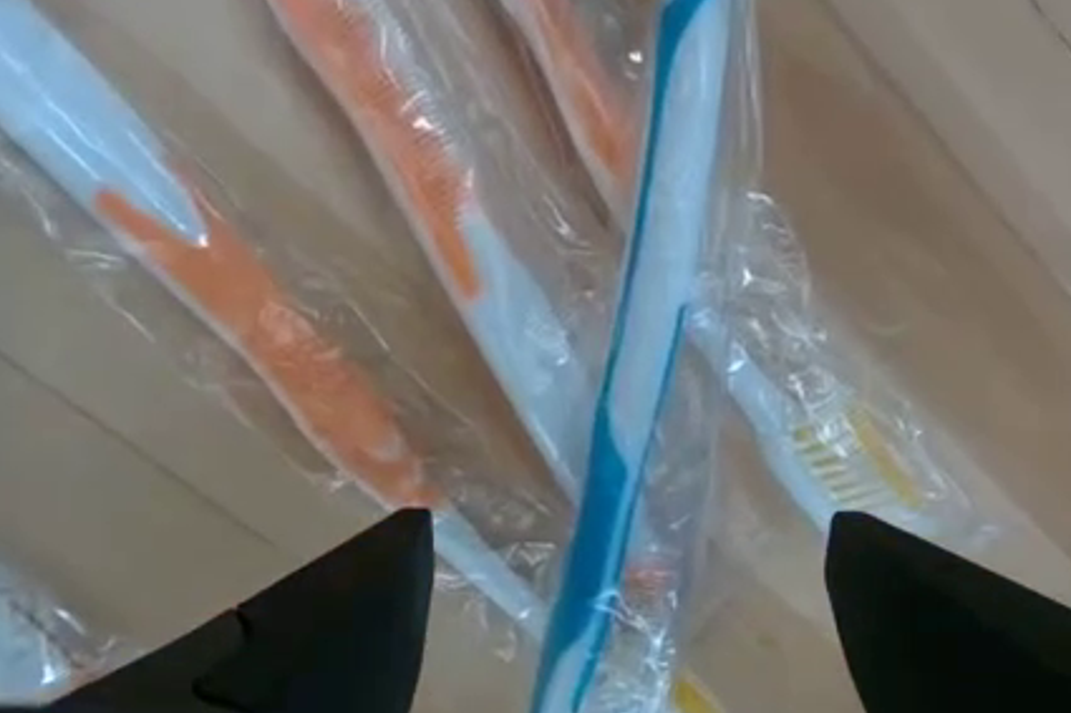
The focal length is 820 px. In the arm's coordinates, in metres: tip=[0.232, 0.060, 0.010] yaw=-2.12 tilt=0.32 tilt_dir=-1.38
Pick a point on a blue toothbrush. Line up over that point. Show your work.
Blue toothbrush: pixel (628, 348)
Going straight down, the gripper lands at: (622, 531)
Gap right in the picture ≈ 0.001 m
Gap up in the picture ≈ 0.025 m
Picture right, in the arm's axes = (cos(yaw), sin(yaw)) = (cos(-2.12), sin(-2.12)) = (-0.522, -0.853)
Picture up, in the arm's axes = (-sin(yaw), cos(yaw)) = (0.853, -0.522)
Move = gap right * picture right + gap up * picture up = 0.001 * (-0.522, -0.853) + 0.025 * (0.853, -0.522) = (0.021, -0.014) m
Target = tip + move = (0.232, 0.060) + (0.021, -0.014) = (0.253, 0.046) m
Length of the move = sqrt(0.021^2 + (-0.014)^2) = 0.025 m
Already lined up (within 0.02 m)? 0.025 >= 0.02, so no
